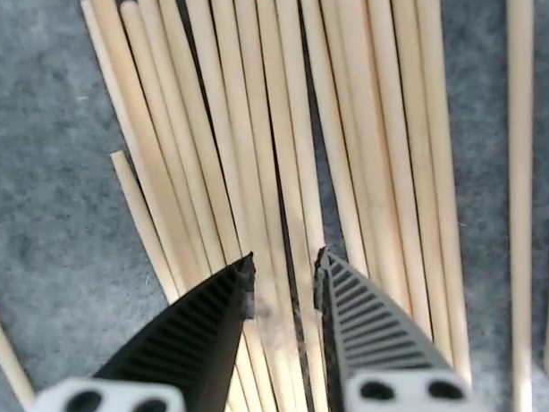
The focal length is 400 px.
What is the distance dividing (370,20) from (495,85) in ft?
0.126

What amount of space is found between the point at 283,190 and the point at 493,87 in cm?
6.3

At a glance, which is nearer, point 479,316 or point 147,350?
point 147,350

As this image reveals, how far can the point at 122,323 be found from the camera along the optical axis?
0.486 ft

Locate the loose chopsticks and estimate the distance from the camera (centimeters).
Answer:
(283, 127), 11.3 centimeters

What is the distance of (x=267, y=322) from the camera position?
0.140 meters

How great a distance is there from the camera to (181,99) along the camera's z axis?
0.115 metres

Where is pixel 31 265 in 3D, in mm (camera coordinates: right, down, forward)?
(-85, 21, 142)

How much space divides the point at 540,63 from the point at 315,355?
0.113 meters

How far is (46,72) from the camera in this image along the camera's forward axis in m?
0.116

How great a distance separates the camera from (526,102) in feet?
0.356

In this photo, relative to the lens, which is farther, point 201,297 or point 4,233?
point 4,233

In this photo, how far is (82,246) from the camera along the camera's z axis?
13.7cm

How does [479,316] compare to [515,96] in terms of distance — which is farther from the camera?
[479,316]

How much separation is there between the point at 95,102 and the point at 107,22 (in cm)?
2.2

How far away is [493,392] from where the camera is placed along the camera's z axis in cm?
14.7

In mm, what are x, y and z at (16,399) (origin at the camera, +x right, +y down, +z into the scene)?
(-108, 81, 168)

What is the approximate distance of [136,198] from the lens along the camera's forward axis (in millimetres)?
129
